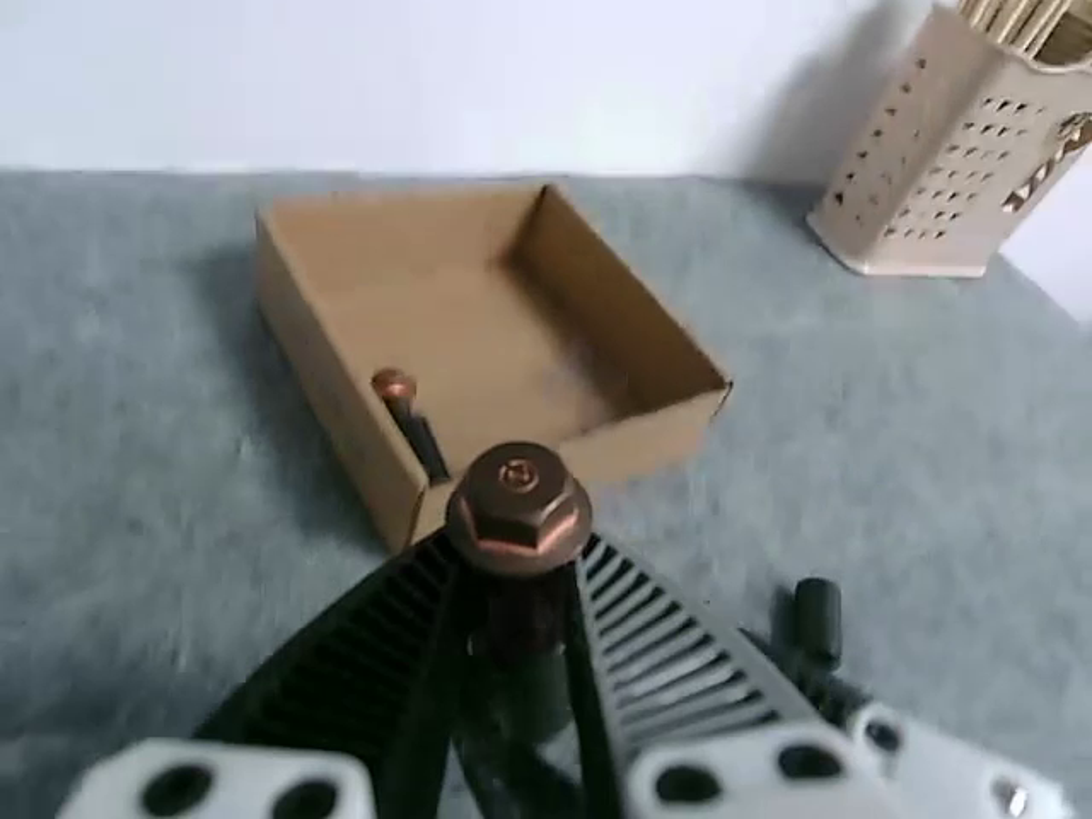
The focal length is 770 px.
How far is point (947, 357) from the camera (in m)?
0.49
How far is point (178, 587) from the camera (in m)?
0.25
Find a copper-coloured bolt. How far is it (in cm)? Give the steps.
Position in the image: (516, 499)
Edges: (462, 553), (571, 473)
Size in the image = sqrt((571 - 462)^2 + (553 - 473)^2) = 135 px
True size ≈ 1.9 cm
Depth = focal length * true size / size in the image = 770 * 1.9 / 135 = 10.8 cm
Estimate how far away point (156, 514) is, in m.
0.27
